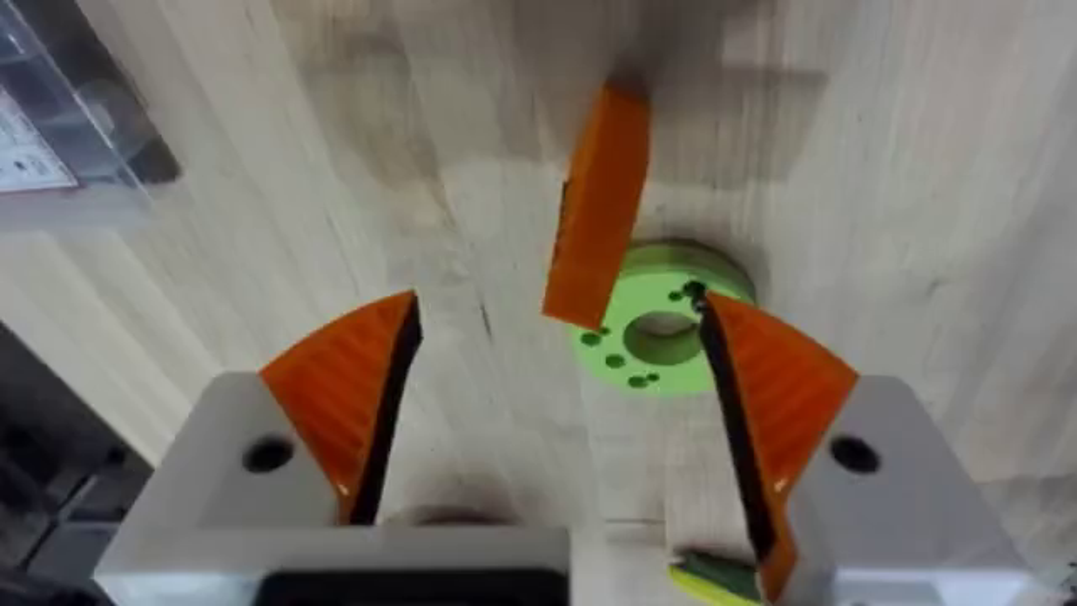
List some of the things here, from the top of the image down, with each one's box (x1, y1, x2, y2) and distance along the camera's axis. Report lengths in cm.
clear plastic box: [0, 0, 180, 229]; 24.3 cm
orange rectangular block: [544, 86, 650, 330]; 19.7 cm
yellow green object: [570, 242, 756, 396]; 31.1 cm

